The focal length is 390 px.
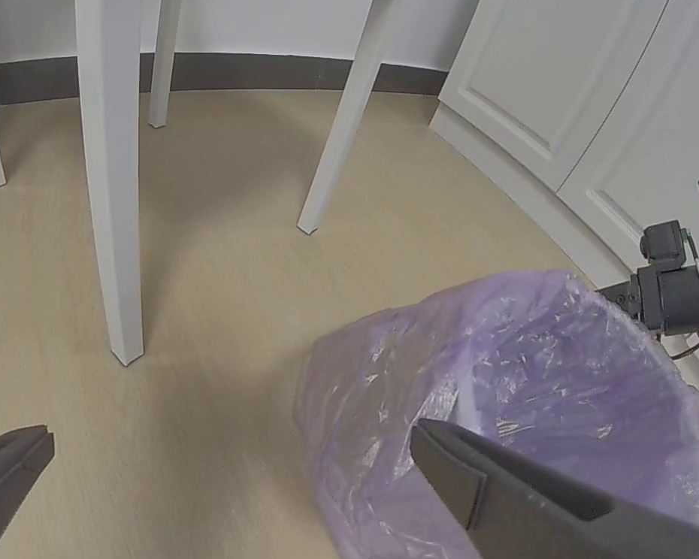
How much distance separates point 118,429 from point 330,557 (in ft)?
0.76

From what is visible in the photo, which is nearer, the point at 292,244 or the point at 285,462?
the point at 285,462

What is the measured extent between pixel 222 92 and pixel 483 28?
65.2 cm

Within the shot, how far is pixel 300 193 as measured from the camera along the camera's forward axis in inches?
25.89

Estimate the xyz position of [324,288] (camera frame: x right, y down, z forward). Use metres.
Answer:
(-0.033, 0.012, 0.534)

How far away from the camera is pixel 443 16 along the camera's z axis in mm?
1057

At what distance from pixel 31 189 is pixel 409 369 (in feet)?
1.86

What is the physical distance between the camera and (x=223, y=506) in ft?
1.03

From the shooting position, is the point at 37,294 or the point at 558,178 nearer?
the point at 37,294

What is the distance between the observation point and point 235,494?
32.7 cm

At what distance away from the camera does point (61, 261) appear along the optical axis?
38.8cm

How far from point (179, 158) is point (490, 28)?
0.78 meters

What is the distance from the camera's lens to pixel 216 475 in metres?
0.33

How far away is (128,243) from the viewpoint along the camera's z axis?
23.9cm

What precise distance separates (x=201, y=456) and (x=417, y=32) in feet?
3.91

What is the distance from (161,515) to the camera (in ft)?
0.94

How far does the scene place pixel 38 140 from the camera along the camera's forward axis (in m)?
0.50

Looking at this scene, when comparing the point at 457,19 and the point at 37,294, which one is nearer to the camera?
the point at 37,294

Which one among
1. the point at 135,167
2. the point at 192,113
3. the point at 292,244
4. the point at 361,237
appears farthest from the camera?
the point at 192,113

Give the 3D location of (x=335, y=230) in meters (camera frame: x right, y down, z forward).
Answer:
(-0.021, -0.077, 0.624)

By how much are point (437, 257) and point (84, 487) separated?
1.956 feet

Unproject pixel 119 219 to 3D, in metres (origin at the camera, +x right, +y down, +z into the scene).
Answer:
(-0.145, -0.038, 0.217)

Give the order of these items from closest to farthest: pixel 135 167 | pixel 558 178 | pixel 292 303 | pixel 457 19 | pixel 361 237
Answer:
1. pixel 135 167
2. pixel 292 303
3. pixel 361 237
4. pixel 558 178
5. pixel 457 19
